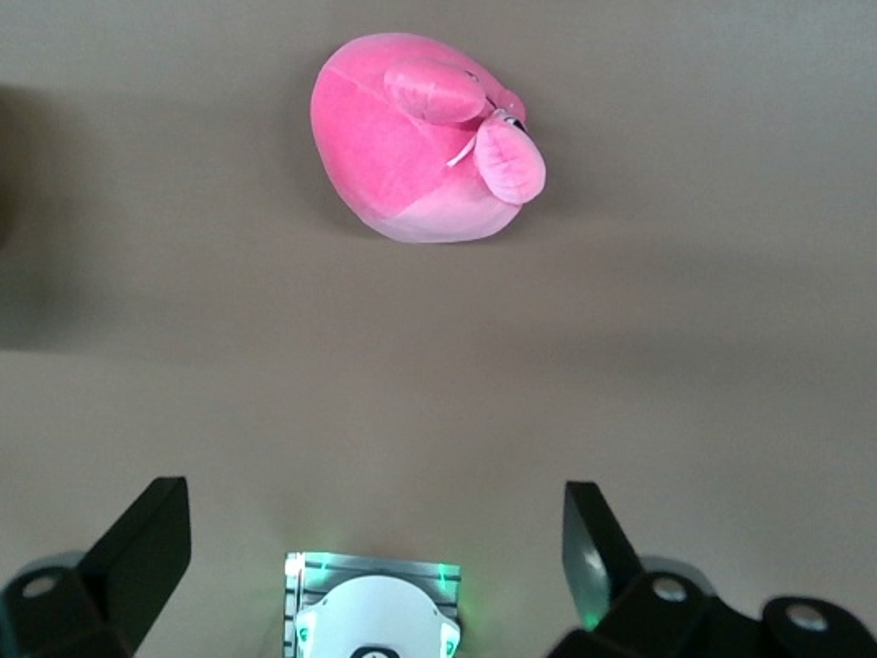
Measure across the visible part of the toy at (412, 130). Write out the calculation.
Actual span ≈ 18.3 cm
Edges: (334, 52), (507, 225)
Span in the image = √((507 - 334)² + (225 - 52)²) = 245 px
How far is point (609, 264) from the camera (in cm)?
61.0
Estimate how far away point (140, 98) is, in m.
0.566
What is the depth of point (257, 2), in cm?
54.2
